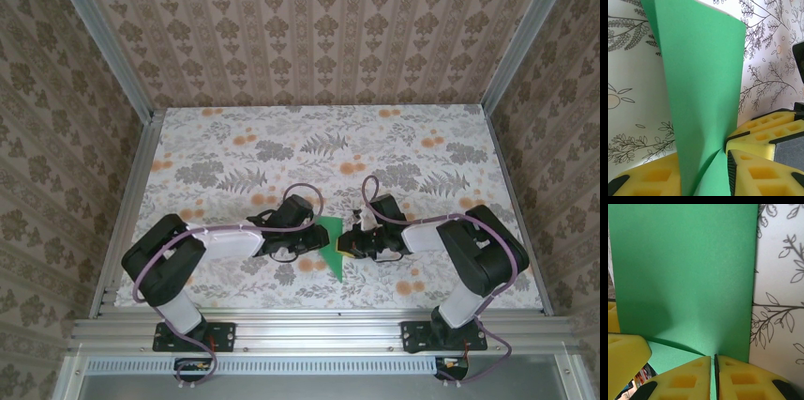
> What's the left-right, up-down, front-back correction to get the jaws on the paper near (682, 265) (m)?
left 0.016 metres / up 0.055 metres / forward 0.010 metres
